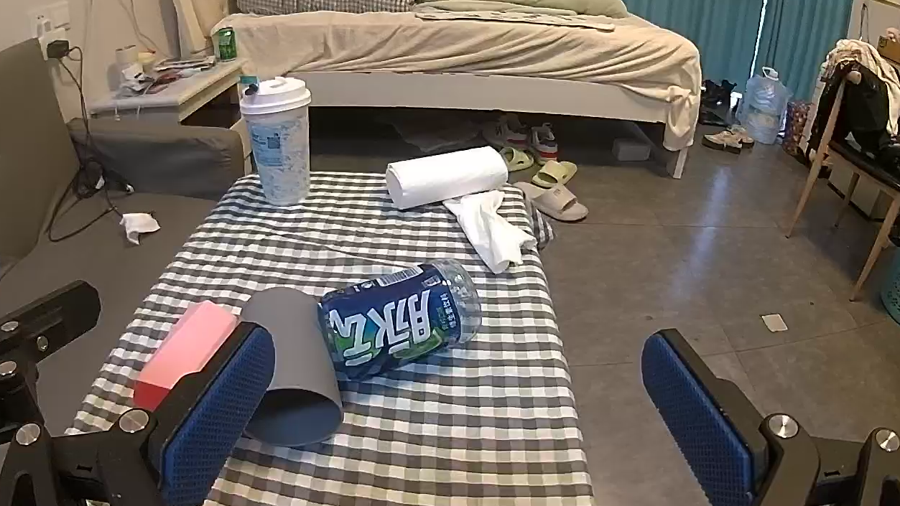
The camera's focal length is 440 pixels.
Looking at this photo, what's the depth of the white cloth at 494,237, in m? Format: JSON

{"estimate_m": 0.444}

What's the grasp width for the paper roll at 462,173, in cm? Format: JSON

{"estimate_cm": 5.6}

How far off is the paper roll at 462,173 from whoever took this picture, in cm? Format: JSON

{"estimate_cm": 53.5}

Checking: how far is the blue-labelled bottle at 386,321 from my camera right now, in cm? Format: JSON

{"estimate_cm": 29.6}

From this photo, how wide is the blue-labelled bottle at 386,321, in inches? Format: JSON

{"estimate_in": 2.6}

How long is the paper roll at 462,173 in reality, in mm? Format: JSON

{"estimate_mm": 147}

